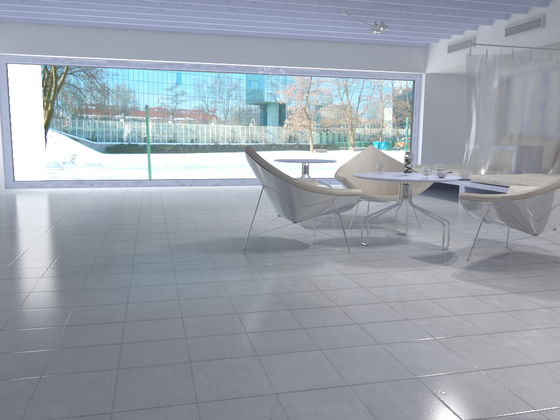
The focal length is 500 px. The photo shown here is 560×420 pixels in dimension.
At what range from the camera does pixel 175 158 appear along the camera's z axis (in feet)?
32.5

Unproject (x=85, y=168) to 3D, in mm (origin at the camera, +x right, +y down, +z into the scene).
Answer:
(-3692, -795, 9511)

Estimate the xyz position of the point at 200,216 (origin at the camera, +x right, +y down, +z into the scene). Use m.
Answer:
(-0.83, 0.07, 5.24)

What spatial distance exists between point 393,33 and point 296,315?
6.80 meters

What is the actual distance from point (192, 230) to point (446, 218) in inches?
105

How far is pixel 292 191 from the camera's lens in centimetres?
342

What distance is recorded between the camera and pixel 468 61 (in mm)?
6144

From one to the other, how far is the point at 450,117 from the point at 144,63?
5.48 metres

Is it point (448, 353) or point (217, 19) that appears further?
point (217, 19)

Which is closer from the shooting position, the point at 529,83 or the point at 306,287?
the point at 306,287

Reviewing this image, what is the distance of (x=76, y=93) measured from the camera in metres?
9.29

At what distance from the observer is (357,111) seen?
10696mm

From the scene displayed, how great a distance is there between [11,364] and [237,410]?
88cm

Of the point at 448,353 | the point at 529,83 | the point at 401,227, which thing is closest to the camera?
the point at 448,353

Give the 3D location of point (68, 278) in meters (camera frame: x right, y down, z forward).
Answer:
(-1.22, 0.39, 2.90)

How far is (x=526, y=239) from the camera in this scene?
420cm

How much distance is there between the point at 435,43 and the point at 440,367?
7.99 m

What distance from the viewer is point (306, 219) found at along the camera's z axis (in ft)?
11.8

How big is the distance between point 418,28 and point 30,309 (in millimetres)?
7093

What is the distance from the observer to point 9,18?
7.28 metres

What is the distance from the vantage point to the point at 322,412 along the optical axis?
4.94ft

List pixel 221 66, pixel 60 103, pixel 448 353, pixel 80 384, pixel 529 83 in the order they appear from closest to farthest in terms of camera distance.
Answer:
1. pixel 80 384
2. pixel 448 353
3. pixel 529 83
4. pixel 221 66
5. pixel 60 103

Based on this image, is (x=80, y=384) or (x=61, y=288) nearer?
(x=80, y=384)
